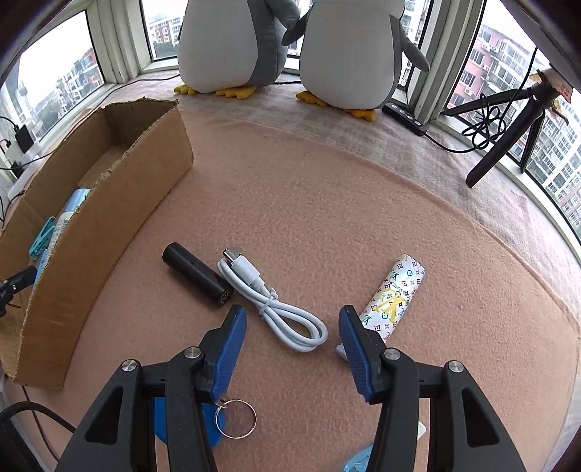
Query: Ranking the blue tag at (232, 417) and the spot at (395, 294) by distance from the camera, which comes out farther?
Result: The spot at (395, 294)
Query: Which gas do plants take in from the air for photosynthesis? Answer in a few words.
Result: Carbon dioxide
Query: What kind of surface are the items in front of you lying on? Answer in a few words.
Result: A pinkish-brown cloth
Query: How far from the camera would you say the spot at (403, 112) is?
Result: 0.239 metres
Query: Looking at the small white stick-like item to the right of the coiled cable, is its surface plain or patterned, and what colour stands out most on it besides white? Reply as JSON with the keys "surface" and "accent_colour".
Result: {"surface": "patterned", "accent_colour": "yellow"}
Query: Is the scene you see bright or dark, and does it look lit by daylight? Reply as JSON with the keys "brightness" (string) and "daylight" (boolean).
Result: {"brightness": "bright", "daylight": true}
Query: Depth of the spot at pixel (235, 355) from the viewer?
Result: 0.091 metres
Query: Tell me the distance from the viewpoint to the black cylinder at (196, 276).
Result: 0.125 metres
